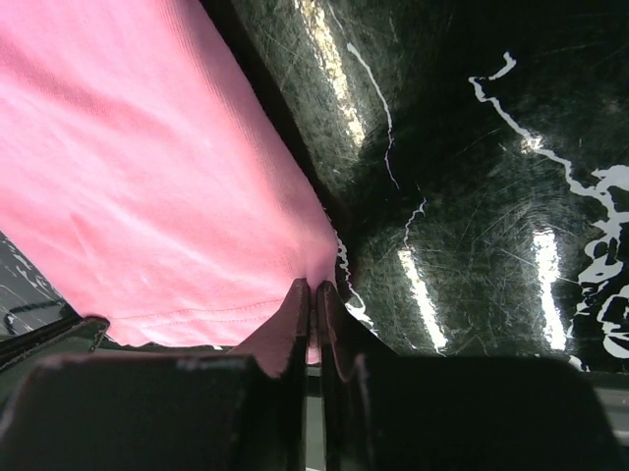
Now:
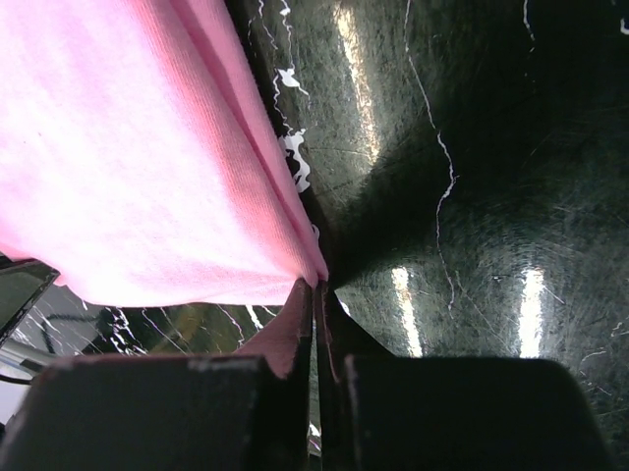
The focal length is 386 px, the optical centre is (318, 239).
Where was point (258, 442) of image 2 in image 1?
on the gripper
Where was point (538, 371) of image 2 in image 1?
on the gripper
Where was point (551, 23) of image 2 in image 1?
moved
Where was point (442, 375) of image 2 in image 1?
on the gripper
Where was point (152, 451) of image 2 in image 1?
on the gripper
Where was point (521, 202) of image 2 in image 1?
moved
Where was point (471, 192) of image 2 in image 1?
moved
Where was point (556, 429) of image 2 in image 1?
on the gripper
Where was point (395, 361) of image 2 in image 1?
on the gripper
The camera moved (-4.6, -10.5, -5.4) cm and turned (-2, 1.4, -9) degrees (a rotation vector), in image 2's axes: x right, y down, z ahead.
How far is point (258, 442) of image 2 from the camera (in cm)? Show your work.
In image 1: it moves with the camera, so can't triangulate
Depth by eye ~ 3.6 cm
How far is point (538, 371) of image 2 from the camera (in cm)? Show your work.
In image 1: it moves with the camera, so can't triangulate
Depth by eye ~ 3.3 cm
